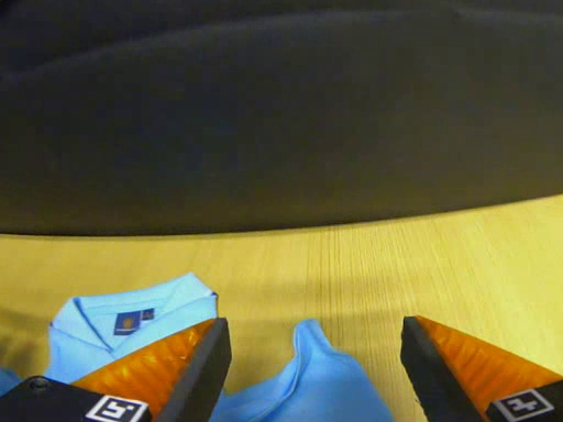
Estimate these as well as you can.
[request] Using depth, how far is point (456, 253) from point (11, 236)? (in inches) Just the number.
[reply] 25.7
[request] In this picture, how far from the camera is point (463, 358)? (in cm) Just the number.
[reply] 10.3
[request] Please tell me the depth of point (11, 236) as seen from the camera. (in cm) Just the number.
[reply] 47.3
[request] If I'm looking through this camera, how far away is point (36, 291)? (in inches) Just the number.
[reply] 14.1
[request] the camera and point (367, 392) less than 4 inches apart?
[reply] No.
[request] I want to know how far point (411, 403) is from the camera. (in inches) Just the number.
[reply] 7.7
